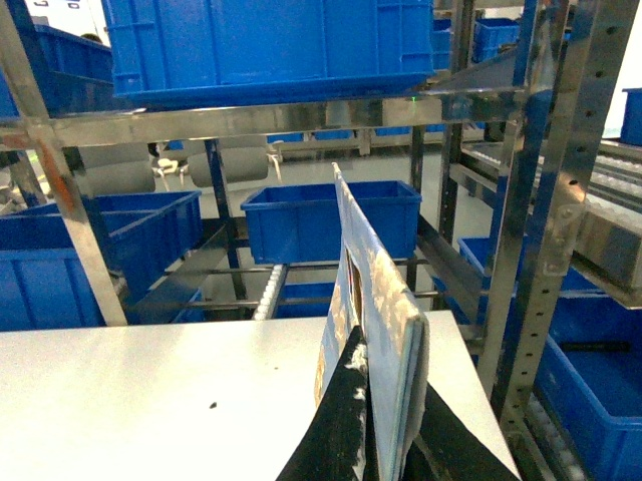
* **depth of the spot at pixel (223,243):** 1.32 metres
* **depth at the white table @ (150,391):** 0.55 metres
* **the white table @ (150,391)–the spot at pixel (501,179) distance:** 0.58 metres
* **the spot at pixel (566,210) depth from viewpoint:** 0.60 metres
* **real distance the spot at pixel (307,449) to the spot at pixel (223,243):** 1.31 metres
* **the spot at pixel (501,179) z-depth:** 0.59 metres
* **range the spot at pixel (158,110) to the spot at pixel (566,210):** 0.60 metres
